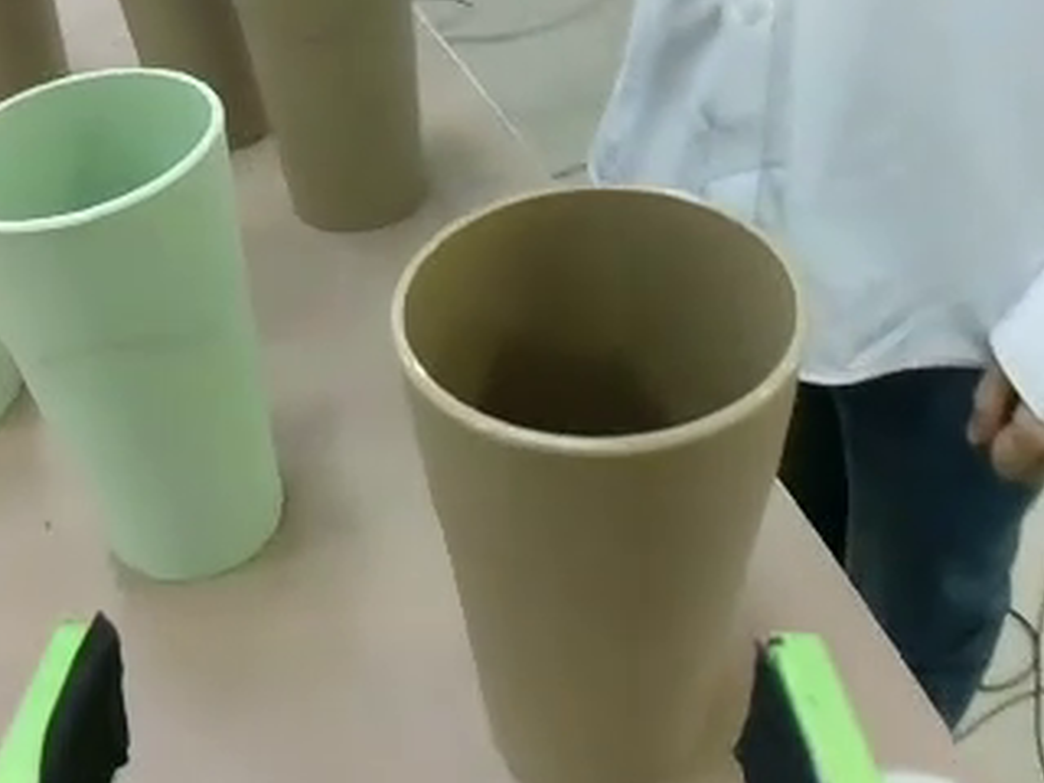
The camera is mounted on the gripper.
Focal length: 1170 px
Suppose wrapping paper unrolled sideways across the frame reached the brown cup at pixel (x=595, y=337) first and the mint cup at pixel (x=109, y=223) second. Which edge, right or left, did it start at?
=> right
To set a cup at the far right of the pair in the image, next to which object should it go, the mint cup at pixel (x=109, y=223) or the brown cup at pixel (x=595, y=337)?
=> the brown cup
